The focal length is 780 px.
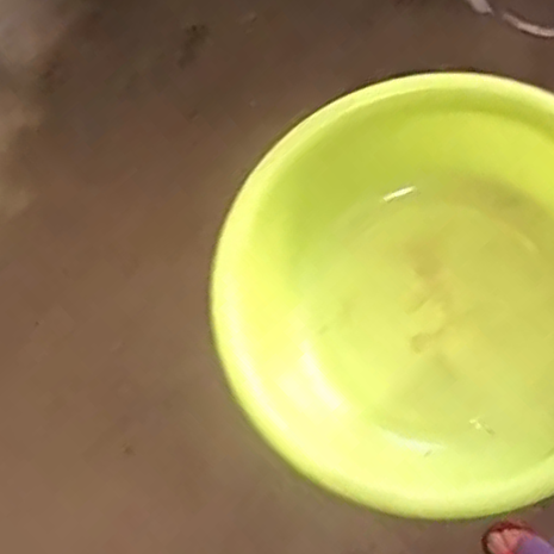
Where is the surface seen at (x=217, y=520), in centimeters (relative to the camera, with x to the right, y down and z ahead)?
(-9.9, 40.3, 129.1)

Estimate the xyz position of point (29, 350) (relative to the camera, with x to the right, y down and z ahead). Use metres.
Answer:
(-0.425, 0.127, 1.360)

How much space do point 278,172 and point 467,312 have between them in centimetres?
21.0

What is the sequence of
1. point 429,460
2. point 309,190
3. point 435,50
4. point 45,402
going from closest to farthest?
point 429,460 → point 309,190 → point 45,402 → point 435,50

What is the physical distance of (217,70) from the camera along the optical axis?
59.86 inches

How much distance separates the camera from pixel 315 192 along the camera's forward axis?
0.709 meters

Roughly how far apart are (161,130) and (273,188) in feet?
2.727

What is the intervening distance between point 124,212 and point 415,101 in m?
0.876

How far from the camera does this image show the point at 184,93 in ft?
4.927

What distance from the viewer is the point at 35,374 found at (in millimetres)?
1352

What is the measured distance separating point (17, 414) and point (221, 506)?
381 mm

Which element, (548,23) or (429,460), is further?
(548,23)

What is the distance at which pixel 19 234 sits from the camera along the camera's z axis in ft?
4.592

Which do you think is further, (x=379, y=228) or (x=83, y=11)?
(x=83, y=11)

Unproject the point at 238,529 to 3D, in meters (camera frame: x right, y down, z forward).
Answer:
(-0.063, 0.417, 1.284)

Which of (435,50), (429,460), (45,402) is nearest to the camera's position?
(429,460)

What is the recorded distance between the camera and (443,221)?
0.700m

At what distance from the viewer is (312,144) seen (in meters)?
0.695

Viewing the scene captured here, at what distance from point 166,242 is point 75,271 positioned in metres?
0.168

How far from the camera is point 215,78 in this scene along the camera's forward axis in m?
1.520

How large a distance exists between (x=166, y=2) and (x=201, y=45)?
99 millimetres

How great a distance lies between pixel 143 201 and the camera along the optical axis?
4.792ft

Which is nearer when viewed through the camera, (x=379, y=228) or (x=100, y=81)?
(x=379, y=228)
